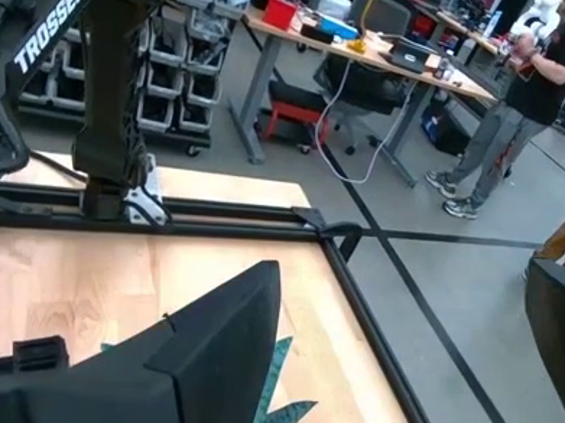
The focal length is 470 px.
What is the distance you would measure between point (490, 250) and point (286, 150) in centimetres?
148.9

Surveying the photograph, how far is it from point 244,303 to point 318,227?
79.9 centimetres

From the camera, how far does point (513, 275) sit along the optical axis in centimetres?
273.7

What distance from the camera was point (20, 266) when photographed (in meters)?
0.646

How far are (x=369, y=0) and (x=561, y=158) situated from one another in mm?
3425

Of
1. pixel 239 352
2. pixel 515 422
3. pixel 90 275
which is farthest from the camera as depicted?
pixel 515 422

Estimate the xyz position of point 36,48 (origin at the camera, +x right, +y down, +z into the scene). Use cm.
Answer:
(-17.0, -11.5, 35.3)

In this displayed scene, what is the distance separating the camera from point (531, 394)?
6.400ft

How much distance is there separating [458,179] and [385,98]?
816mm

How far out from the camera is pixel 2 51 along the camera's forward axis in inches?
13.06

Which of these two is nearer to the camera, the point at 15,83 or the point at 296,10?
the point at 15,83

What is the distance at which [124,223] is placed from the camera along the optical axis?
738 mm

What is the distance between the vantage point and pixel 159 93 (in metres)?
2.368

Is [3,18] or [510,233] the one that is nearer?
[3,18]

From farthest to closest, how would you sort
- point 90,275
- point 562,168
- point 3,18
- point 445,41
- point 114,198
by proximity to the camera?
1. point 562,168
2. point 445,41
3. point 114,198
4. point 90,275
5. point 3,18

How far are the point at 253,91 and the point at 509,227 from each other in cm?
207.9

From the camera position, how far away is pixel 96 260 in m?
0.689

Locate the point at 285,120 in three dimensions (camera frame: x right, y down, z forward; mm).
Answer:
(32, -610, 3138)

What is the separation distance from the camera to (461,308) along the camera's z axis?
2.309 m

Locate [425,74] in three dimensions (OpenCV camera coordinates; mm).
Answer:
(900, -864, 2802)

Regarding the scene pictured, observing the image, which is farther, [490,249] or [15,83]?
[490,249]

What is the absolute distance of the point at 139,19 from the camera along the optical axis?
0.496 m

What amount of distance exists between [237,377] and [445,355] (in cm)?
214.0
